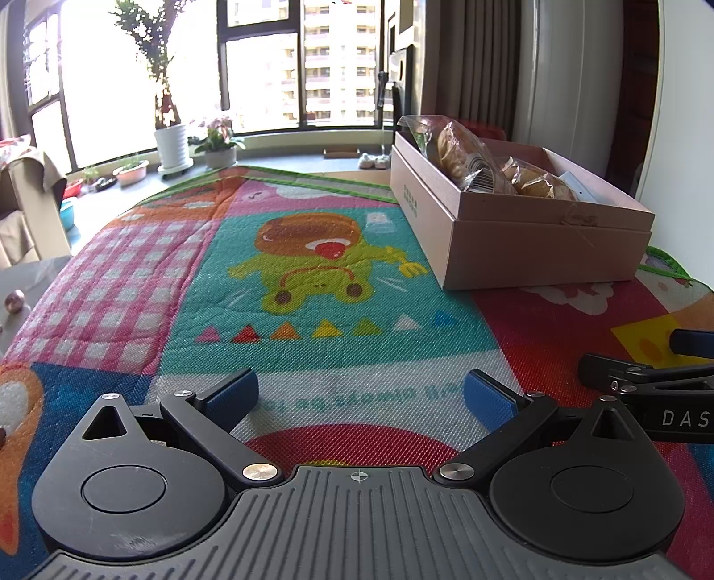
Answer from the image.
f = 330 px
Q: whether the spot at (348, 548) is farther from the viewer than the spot at (229, 86)
(Y/N)
A: N
Q: I need to know: is the spot at (474, 411) nearer the camera than the spot at (208, 375) is? (Y/N)
A: Y
Q: At what distance from the camera does the spot at (116, 148) appear, in cm? Round it. Don't use digits.
A: Two hundred forty-six centimetres
Q: Is the spot at (231, 339) nearer the camera than the spot at (475, 409) is? (Y/N)
A: N
Q: Work out how far the spot at (231, 339) is from the spot at (116, 148). [cm] Round it. Don't use digits.
A: Three hundred sixty-two centimetres
